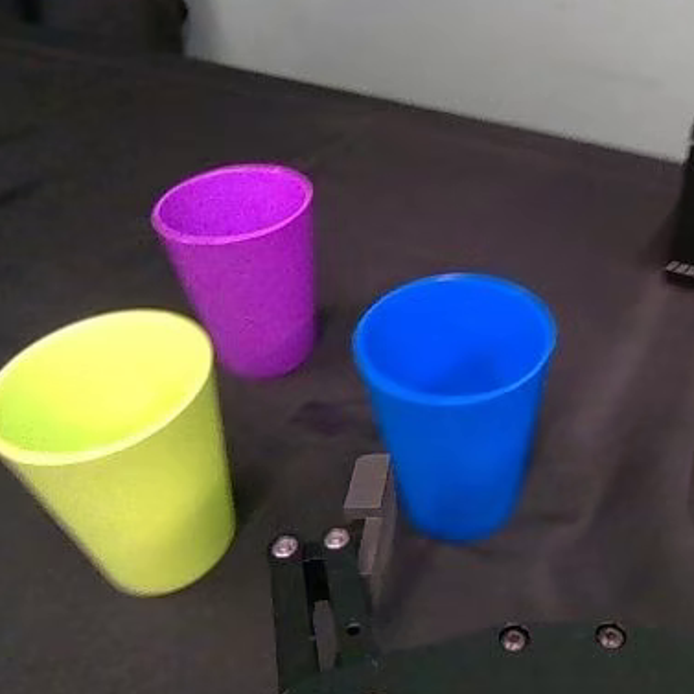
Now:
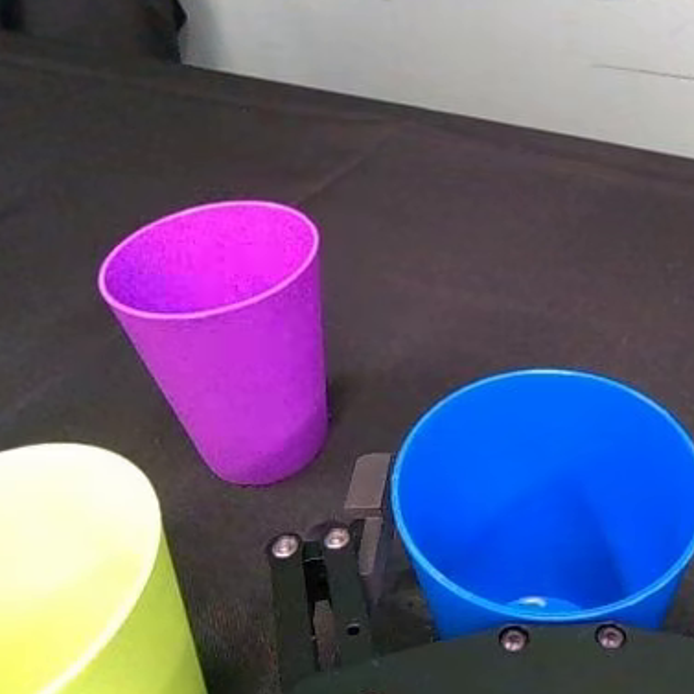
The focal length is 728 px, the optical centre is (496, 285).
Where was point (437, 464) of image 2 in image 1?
[388, 335]
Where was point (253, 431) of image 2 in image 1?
[261, 332]
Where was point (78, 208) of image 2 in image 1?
[109, 177]
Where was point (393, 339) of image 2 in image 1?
[367, 281]
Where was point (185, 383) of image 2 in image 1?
[215, 292]
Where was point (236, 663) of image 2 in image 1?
[248, 486]
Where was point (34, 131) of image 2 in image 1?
[64, 112]
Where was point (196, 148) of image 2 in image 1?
[206, 130]
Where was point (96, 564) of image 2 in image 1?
[161, 398]
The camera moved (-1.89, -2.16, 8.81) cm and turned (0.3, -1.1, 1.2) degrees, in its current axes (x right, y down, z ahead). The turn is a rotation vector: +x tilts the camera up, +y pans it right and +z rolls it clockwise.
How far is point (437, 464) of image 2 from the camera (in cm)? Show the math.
In image 1: (388, 335)
Lens distortion: small
Corrected for the turn = (388, 335) rotated by (-0.3, 1.1, -1.2) degrees = (403, 341)
Disparity in y = 341 - 464 = -123 px
Pixels from centre = 341 - 285 = 56 px
Depth = (focal length × move down - pixels from centre × move ahead) / disparity = (728 × (-2.16) - 56 × 8.81) / (-123) = (-1572.48 - 493.36) / (-123) = -2065.84 / (-123) = 16.8 cm
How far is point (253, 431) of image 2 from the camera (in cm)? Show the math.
In image 1: (261, 332)
Lens distortion: small
Corrected for the turn = (261, 332) rotated by (-0.3, 1.1, -1.2) degrees = (277, 340)
Disparity in y = 340 - 431 = -91 px
Pixels from centre = 340 - 285 = 55 px
Depth = (focal length × move down - pixels from centre × move ahead) / disparity = (728 × (-2.16) - 55 × 8.81) / (-91) = (-1572.48 - 484.55) / (-91) = -2057.03 / (-91) = 22.6 cm
